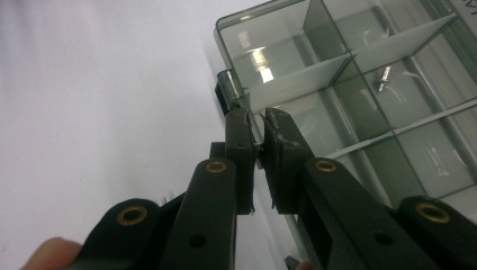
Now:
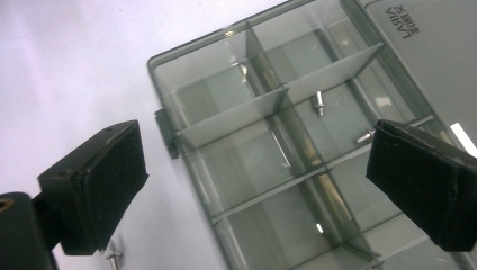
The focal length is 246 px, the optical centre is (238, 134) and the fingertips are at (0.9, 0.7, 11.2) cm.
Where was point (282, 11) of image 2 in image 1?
out of view
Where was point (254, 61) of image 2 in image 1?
[313, 33]
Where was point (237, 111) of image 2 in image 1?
[302, 75]
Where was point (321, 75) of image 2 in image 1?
[385, 46]
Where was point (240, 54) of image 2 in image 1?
[297, 26]
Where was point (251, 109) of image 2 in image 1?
[312, 76]
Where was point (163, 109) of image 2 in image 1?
[229, 69]
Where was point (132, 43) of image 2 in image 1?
[187, 11]
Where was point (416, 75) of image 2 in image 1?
out of view
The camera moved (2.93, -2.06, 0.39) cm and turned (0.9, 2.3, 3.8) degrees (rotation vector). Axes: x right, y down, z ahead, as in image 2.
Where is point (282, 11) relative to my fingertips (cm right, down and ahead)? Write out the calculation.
Same point in image 1: out of view, so can't triangulate
Depth by eye: about 14.8 cm
Right of the camera = (x - centre x) * depth / focal length = (282 - 238) * 14.8 / 246 = 2.6 cm
Down from the camera = (y - centre y) * depth / focal length = (11 - 134) * 14.8 / 246 = -7.4 cm
Offset = (right, down, depth) - fingertips = (2.6, -7.4, 14.8) - (0.9, 0.7, 11.2) = (1.7, -8.1, 3.6) cm
Between the fingers? no
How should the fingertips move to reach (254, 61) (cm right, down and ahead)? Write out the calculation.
Same point in image 1: (313, 33)
Lens distortion: small
Corrected for the turn = (313, 33) rotated by (-0.9, -2.3, -3.8) degrees = (295, 34)
Disparity in x = 295 - 254 = 41 px
Pixels from centre = 295 - 238 = 57 px
Depth = (focal length * move right - pixels from centre * move ahead) / disparity = (246 * 2.93 - 57 * 0.39) / 41 = (720.78 - 22.23) / 41 = 698.55 / 41 = 17.0 cm
Right of the camera = (x - centre x) * depth / focal length = (254 - 238) * 17.0 / 246 = 1.1 cm
Down from the camera = (y - centre y) * depth / focal length = (61 - 134) * 17.0 / 246 = -5.0 cm
Offset = (right, down, depth) - fingertips = (1.1, -5.0, 17.0) - (0.9, 0.7, 11.2) = (0.2, -5.7, 5.8) cm
Between the fingers? no
